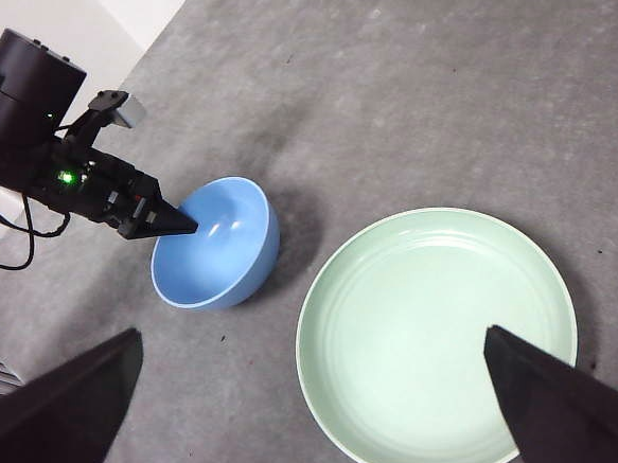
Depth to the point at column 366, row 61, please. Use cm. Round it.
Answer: 55 centimeters.
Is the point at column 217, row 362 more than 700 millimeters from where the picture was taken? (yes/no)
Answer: No.
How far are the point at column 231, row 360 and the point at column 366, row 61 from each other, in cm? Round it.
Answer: 36 centimeters.
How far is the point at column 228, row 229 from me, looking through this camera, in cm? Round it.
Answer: 50 centimeters.
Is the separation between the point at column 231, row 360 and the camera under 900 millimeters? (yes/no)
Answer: Yes.
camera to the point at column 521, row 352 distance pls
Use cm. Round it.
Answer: 10 centimeters.
